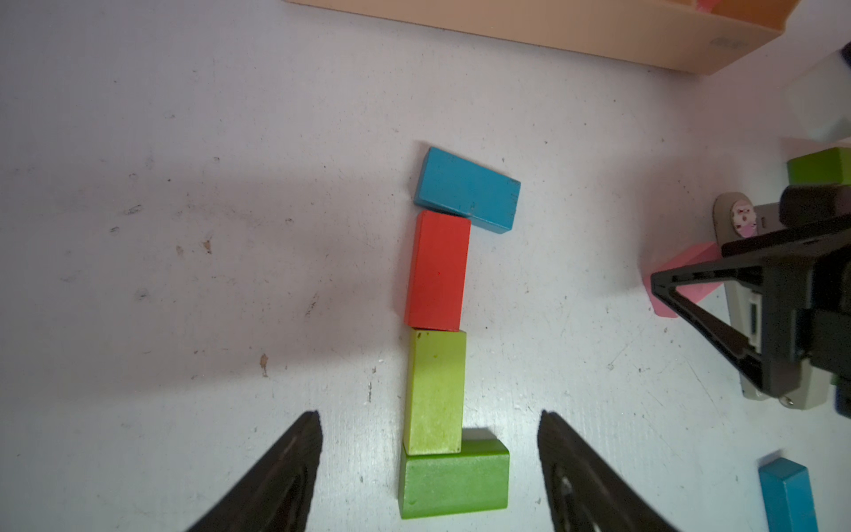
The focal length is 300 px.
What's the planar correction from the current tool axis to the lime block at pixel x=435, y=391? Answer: In the gripper's frame, pointing the fingers straight at the lime block at pixel x=435, y=391 calls for a shift of 0.4 cm to the right and 4.0 cm down.
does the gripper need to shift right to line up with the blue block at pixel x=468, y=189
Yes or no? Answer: Yes
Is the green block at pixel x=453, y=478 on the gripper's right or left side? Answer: Hmm, right.
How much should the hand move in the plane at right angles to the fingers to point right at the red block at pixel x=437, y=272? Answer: Go 0.6 cm to the right and 1.1 cm up.
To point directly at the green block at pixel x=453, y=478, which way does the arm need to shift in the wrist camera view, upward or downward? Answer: Go down.
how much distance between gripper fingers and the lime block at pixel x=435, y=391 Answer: That's about 6.3 cm.
